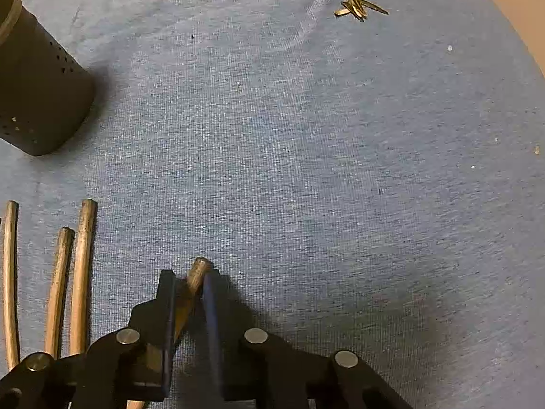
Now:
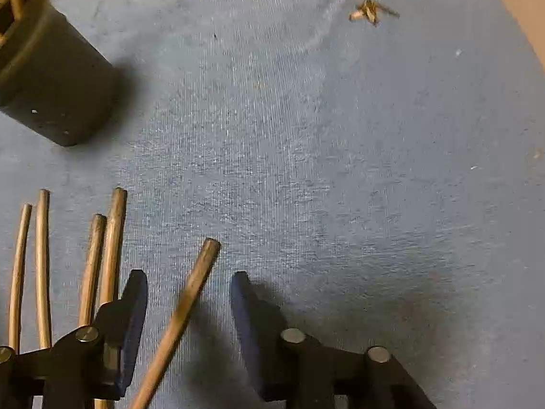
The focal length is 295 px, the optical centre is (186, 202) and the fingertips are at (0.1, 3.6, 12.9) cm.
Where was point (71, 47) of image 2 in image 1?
[39, 48]
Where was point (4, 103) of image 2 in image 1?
out of view
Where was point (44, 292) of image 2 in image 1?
[12, 311]
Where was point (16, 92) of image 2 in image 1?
out of view
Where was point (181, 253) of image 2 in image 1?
[152, 271]
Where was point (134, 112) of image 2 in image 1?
[106, 119]
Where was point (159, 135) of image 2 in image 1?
[131, 141]
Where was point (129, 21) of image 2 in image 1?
[107, 26]
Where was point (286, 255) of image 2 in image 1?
[271, 271]
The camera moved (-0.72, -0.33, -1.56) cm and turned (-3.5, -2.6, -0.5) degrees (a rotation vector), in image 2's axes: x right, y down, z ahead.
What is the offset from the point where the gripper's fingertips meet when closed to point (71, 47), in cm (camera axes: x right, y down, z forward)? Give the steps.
Match in image 1: (39, 48)
Lens distortion: too large to triangulate
Depth ≈ 14.8 cm
Right of the camera ≈ -6.9 cm
Down from the camera ≈ -9.3 cm
From the fingertips = (right, down, depth) - fingertips = (-6.9, -9.3, 14.8) - (0.1, 3.6, 12.9) = (-7.0, -12.9, 1.9) cm
Between the fingers? no
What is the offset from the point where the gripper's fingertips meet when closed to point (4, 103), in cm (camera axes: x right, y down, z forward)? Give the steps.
Match in image 1: out of view, so can't triangulate
Depth ≈ 14.1 cm
Right of the camera ≈ -10.7 cm
Down from the camera ≈ -5.8 cm
From the fingertips = (right, down, depth) - fingertips = (-10.7, -5.8, 14.1) - (0.1, 3.6, 12.9) = (-10.8, -9.4, 1.2) cm
Between the fingers? no
